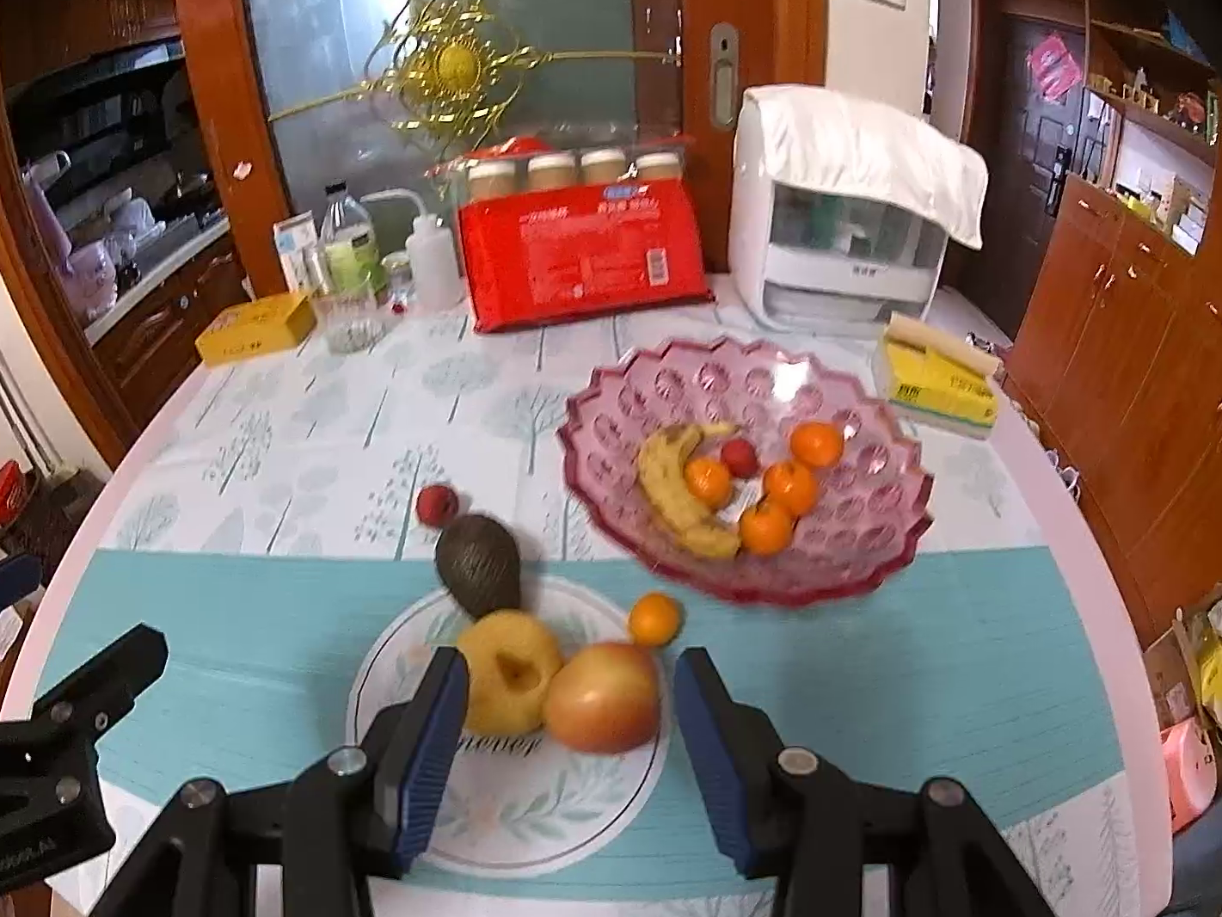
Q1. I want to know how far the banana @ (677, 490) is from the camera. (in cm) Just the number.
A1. 35.4

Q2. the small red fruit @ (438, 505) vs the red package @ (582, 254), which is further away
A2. red package

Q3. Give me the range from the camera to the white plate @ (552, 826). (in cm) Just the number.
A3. 26.1

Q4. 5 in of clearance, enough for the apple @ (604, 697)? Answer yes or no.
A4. Yes

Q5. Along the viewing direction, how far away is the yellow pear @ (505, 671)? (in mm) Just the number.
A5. 274

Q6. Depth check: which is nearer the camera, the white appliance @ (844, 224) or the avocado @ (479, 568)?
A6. avocado

